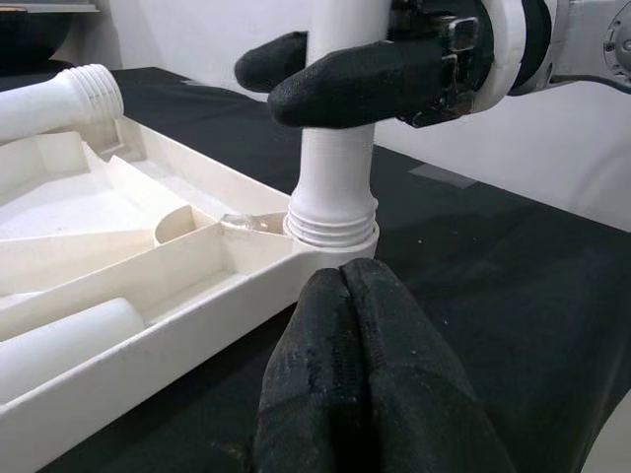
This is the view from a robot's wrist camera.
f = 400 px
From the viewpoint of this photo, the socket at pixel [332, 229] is 8.9in away.
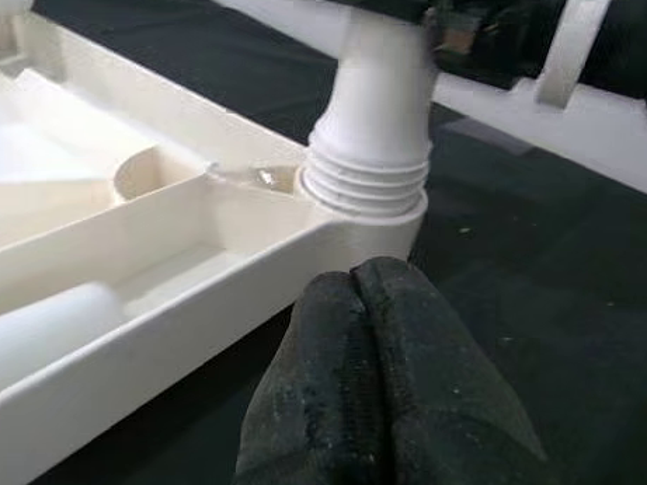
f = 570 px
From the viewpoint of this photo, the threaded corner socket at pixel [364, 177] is 8.7in away.
